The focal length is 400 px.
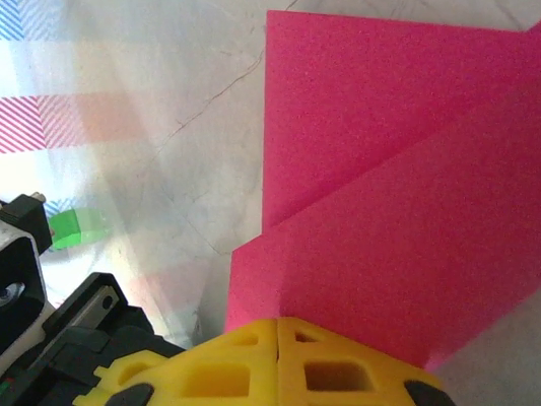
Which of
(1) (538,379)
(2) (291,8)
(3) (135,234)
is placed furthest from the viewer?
(3) (135,234)

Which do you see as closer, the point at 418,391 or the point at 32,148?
the point at 418,391

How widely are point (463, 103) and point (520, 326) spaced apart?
0.036 metres

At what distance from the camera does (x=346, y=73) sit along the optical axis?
7.2 cm

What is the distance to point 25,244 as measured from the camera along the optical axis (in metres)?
0.118

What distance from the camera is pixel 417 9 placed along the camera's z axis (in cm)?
6.5

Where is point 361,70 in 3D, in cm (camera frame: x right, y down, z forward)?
(1.6, -2.3, 7.0)

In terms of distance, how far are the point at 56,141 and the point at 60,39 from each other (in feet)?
0.588

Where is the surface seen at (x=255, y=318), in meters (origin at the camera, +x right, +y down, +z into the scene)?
(-0.004, 0.028, 0.097)

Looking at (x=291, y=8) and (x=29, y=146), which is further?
(x=29, y=146)

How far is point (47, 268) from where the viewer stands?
680 mm

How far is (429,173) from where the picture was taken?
0.059m

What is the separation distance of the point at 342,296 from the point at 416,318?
13 mm

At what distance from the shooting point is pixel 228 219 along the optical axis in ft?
0.449

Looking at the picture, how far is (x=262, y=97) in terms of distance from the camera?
0.106m

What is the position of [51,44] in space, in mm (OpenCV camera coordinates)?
(-212, -154, 378)

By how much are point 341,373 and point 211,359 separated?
0.024 metres

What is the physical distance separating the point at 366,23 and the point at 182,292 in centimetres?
15.8

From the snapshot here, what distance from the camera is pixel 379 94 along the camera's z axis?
0.067 metres

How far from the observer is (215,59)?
0.123 m

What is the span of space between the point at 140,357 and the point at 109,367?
0.036ft

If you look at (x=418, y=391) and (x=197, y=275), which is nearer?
(x=418, y=391)

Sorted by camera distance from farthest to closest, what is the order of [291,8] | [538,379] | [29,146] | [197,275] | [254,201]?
[29,146], [197,275], [254,201], [291,8], [538,379]
